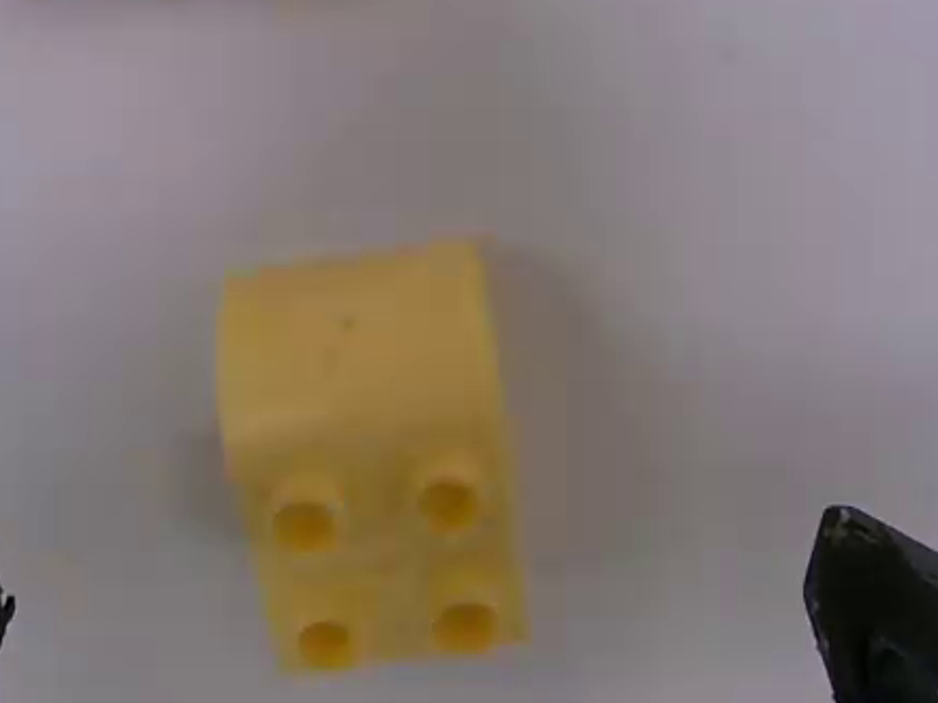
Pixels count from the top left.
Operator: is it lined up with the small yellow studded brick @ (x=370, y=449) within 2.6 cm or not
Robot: yes
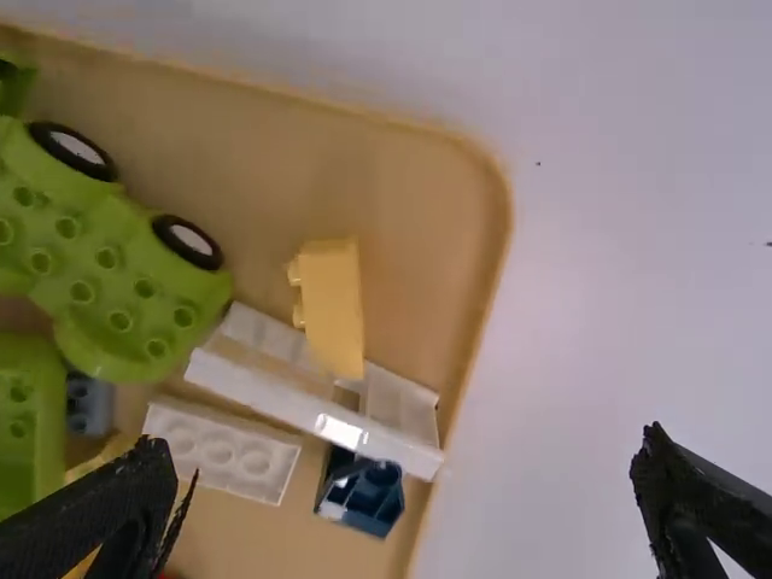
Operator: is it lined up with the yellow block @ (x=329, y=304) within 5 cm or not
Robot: yes
